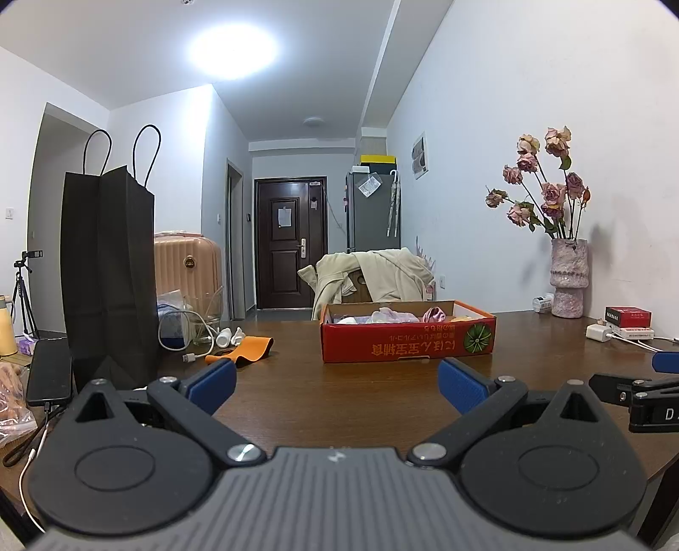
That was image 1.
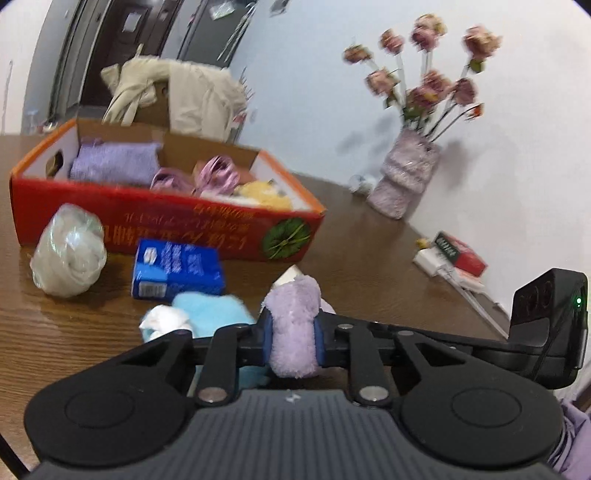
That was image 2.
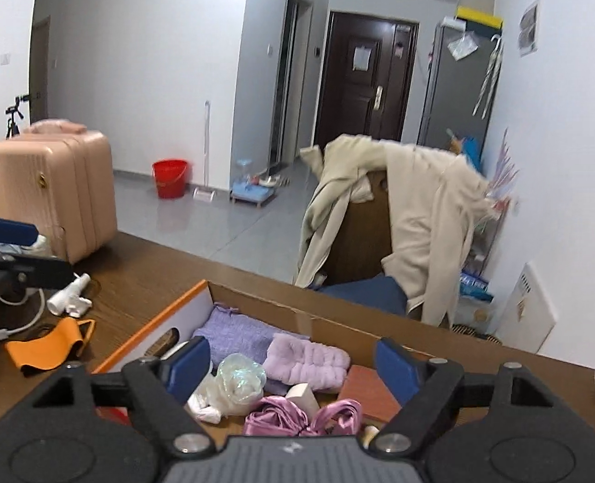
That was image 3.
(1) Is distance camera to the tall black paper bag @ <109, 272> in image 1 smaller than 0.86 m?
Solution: Yes
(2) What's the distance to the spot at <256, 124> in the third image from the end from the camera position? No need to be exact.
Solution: 3.8 m or so.
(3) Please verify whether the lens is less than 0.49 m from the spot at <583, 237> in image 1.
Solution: No
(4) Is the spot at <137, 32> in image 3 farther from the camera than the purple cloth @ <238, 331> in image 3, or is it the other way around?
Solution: The spot at <137, 32> in image 3 sits farther back.
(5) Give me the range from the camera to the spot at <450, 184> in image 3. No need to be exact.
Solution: Approximately 0.9 m.
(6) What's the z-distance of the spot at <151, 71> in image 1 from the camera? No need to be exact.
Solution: Somewhere near 2.1 m.
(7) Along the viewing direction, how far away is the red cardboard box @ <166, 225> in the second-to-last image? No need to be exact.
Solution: Depth: 0.2 m.
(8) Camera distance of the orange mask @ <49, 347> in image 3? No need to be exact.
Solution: 0.4 m or so.
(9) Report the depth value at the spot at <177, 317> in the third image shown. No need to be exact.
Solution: The depth is 0.4 m.
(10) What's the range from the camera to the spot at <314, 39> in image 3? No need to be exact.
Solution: It's roughly 3.7 m from the lens.
